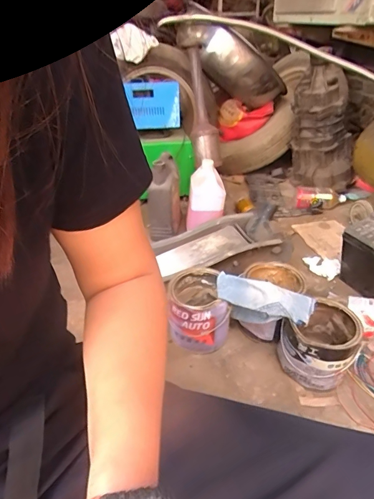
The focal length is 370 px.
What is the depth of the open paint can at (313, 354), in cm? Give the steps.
Edge pixels: (319, 297), (319, 391)
Actual size ≈ 21.5 cm
Size in the image = 391 − 297 = 94 px
Depth = focal length × actual size ÷ size in the image = 370 × 21.5 ÷ 94 = 84.6 cm
